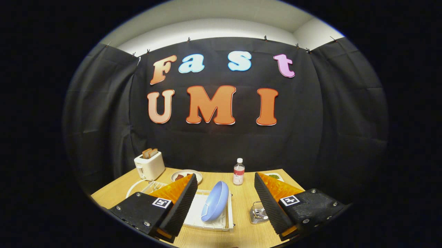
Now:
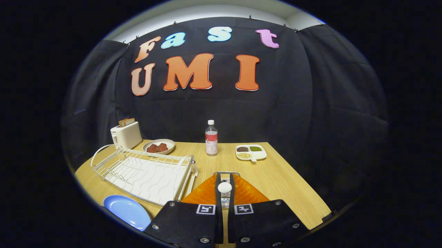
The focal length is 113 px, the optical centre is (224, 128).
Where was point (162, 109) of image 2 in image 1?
[184, 140]
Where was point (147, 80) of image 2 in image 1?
[167, 108]
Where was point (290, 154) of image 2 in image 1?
[300, 177]
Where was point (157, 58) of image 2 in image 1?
[176, 84]
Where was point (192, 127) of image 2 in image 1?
[214, 158]
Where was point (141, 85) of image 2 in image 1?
[159, 112]
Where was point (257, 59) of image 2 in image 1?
[276, 92]
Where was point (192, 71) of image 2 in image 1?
[215, 105]
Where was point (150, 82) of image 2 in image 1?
[170, 111]
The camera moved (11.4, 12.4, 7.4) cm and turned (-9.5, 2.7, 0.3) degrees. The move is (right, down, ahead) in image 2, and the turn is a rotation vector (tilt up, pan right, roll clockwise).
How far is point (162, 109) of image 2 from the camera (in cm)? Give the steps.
Match in image 1: (184, 140)
Lens distortion: too large to triangulate
Depth by eye: about 71.1 cm
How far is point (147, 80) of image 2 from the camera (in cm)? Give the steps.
Match in image 1: (167, 108)
Lens distortion: too large to triangulate
Depth by eye: about 64.5 cm
